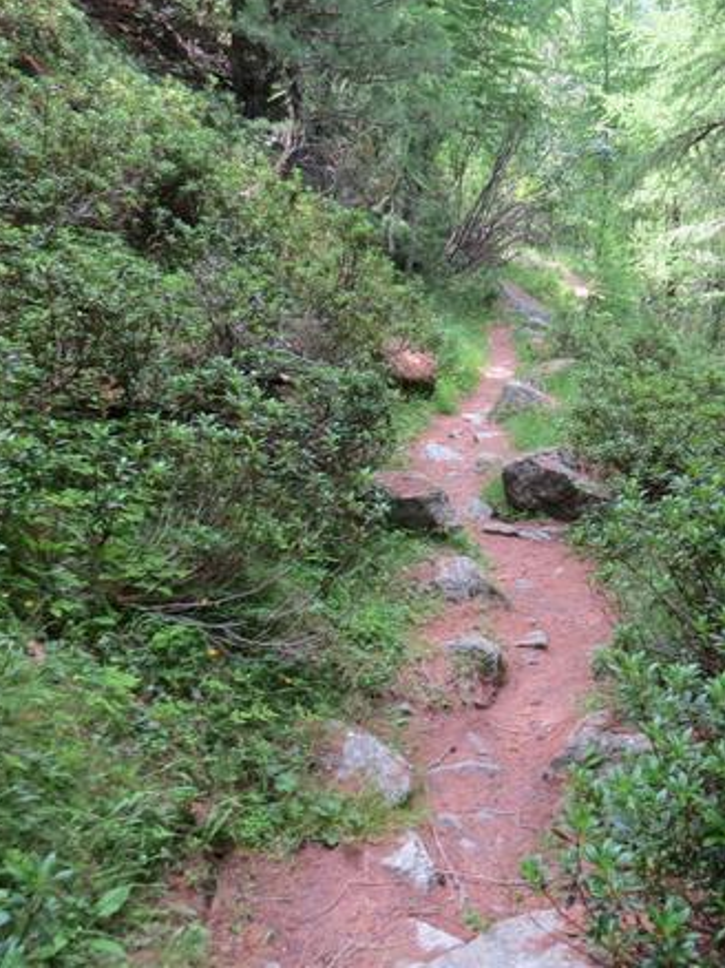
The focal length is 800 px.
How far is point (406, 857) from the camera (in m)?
3.484
